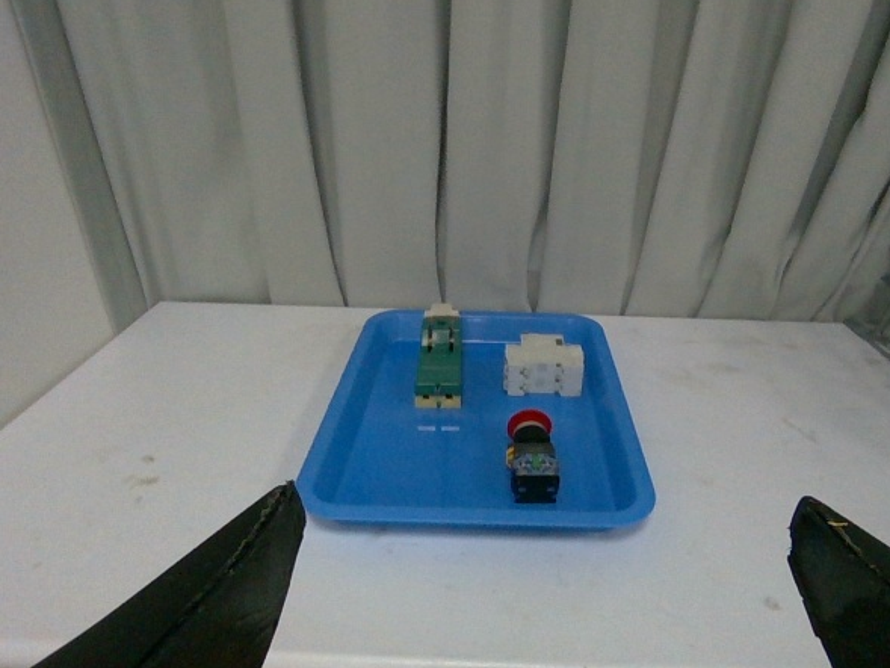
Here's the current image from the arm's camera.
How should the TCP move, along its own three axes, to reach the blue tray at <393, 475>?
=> 8.2 centimeters left / 25.7 centimeters down / 30.6 centimeters forward
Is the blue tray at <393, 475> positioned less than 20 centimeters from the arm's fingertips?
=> no
